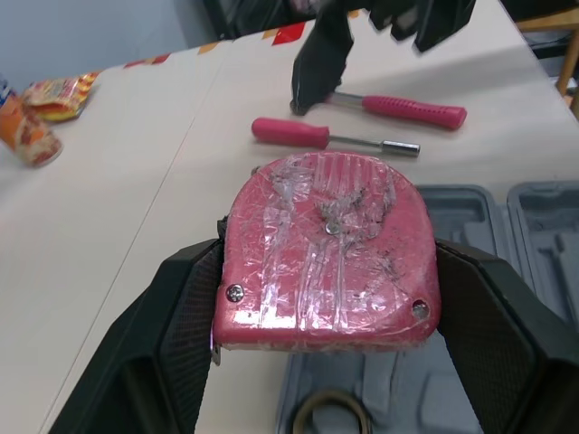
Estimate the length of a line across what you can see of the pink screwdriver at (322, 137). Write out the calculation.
Actual span ≈ 16.3 cm
Edge pixels: (251, 128), (419, 150)
Apparent span = √((419 - 251)² + (150 - 128)²) = 169 px
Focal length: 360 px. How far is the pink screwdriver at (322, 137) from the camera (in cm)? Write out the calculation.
Distance from the camera = focal length · actual span / apparent span = 360 · 16.3 / 169 = 34.7 cm
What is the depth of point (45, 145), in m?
0.450
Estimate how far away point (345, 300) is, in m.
0.086
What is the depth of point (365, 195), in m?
0.099
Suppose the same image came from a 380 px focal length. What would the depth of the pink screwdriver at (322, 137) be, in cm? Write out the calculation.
Distance from the camera = focal length · actual span / apparent span = 380 · 16.3 / 169 = 36.7 cm
